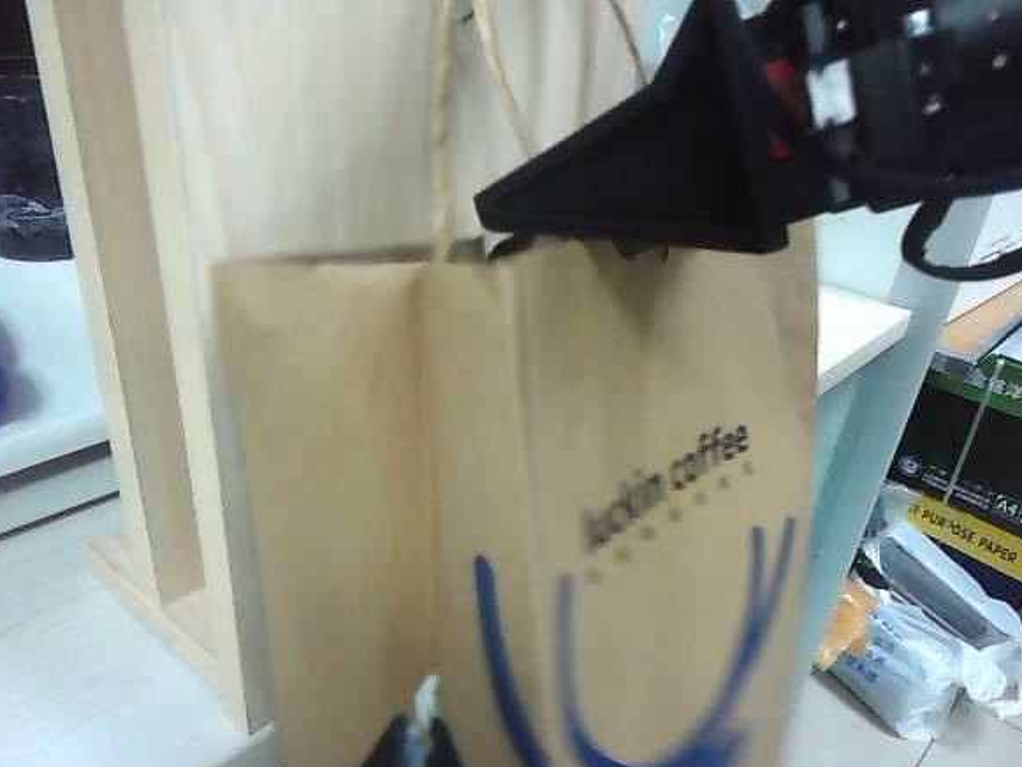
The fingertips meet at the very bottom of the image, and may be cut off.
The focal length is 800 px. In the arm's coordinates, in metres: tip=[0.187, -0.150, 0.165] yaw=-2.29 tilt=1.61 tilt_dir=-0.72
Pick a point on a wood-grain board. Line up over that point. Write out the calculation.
Wood-grain board: pixel (301, 141)
Going straight down, the gripper lands: below the image
Gap right in the image ≈ -0.046 m
Gap up in the image ≈ 0.155 m
Image right, in the arm's axes = (cos(yaw), sin(yaw)) = (cos(-2.29), sin(-2.29)) = (-0.659, -0.752)
Image up, in the arm's axes = (-sin(yaw), cos(yaw)) = (0.752, -0.659)
Move = gap right × image right + gap up × image up = -0.046 × (-0.659, -0.752) + 0.155 × (0.752, -0.659) = (0.147, -0.068) m
New position = tip + move = (0.187, -0.150) + (0.147, -0.068) = (0.334, -0.218) m
Length of the move = √(0.147² + (-0.068)²) = 0.162 m
Lined up before the move (within 0.02 m)? 0.162 ≥ 0.02, so no
